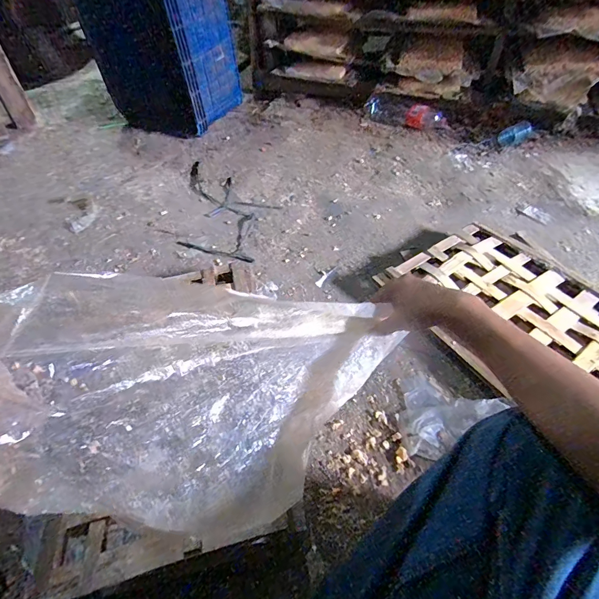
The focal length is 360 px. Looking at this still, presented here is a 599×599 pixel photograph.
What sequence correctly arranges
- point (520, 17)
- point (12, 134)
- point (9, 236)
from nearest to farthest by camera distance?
1. point (9, 236)
2. point (520, 17)
3. point (12, 134)

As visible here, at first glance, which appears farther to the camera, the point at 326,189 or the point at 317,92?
the point at 317,92

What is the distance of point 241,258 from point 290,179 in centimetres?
40.7

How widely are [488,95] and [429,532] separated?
1406 millimetres

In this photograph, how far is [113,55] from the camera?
4.290 ft

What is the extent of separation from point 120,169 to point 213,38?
1.851 ft

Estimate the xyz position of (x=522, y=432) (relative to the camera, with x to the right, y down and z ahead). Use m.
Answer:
(0.221, 0.132, 0.362)

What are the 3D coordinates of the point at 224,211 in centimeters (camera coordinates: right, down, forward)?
(-21.9, -25.9, 107.2)

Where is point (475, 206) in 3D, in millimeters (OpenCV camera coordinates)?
(500, -266, 1038)

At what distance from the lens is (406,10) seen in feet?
3.969

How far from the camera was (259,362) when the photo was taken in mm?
382

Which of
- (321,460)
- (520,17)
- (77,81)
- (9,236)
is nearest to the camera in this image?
(321,460)

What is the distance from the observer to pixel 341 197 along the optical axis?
3.588ft

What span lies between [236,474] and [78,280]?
0.834 feet

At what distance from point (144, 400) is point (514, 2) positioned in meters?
1.457

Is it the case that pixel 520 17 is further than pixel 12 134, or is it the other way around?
pixel 12 134

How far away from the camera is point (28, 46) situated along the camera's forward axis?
1561mm

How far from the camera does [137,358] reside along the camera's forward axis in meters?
0.292

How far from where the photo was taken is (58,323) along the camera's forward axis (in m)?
0.243

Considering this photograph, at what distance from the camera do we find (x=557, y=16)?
1033 millimetres

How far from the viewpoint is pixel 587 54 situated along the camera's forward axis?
42.71 inches

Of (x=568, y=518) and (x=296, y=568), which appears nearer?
(x=568, y=518)

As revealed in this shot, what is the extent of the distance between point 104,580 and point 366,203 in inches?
38.32
